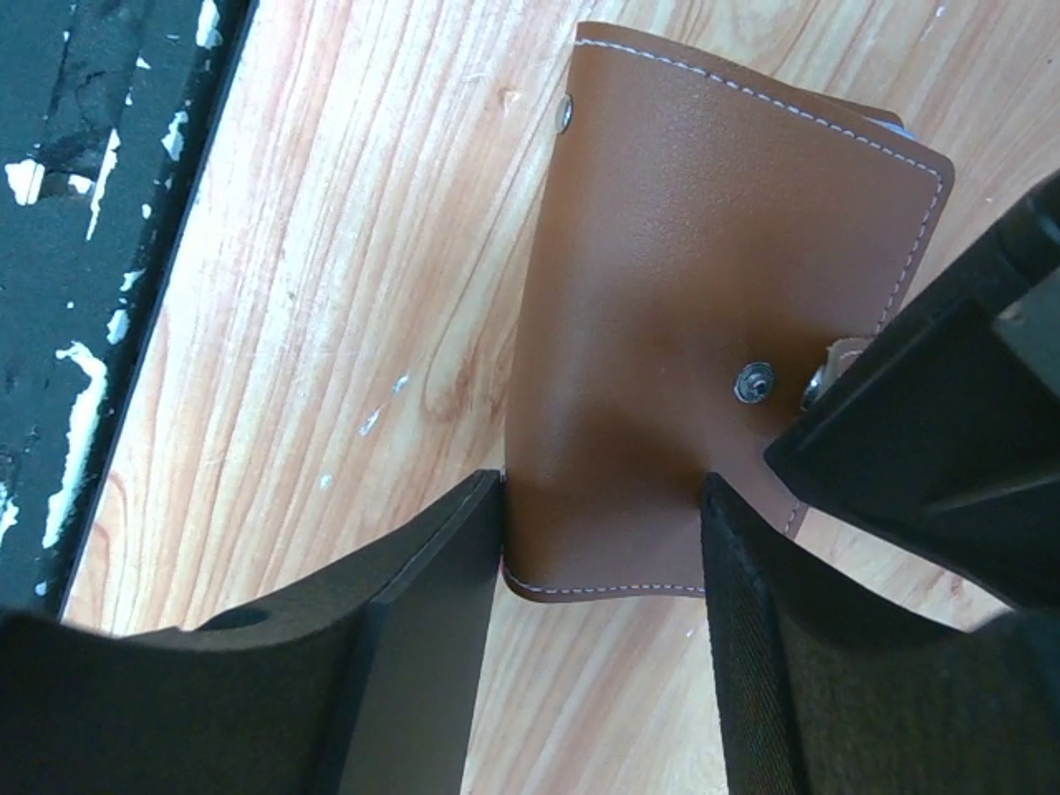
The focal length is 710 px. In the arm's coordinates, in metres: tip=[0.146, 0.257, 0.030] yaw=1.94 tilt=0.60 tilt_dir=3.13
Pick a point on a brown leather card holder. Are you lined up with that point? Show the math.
Brown leather card holder: pixel (746, 199)
Going straight down, the gripper lands at: (596, 487)
Error right in the image ~ 0.026 m
Error up in the image ~ 0.059 m
Image right, in the arm's axes = (cos(yaw), sin(yaw)) = (cos(1.94), sin(1.94)) = (-0.361, 0.933)
Image up, in the arm's axes = (-sin(yaw), cos(yaw)) = (-0.933, -0.361)
Move = error right * image right + error up * image up = 0.026 * (-0.361, 0.933) + 0.059 * (-0.933, -0.361) = (-0.064, 0.003) m
New position = tip + move = (0.146, 0.257) + (-0.064, 0.003) = (0.082, 0.260) m
Length of the move = sqrt((-0.064)**2 + 0.003**2) = 0.064 m
Lined up (within 0.02 m)? 0.064 >= 0.02, so no
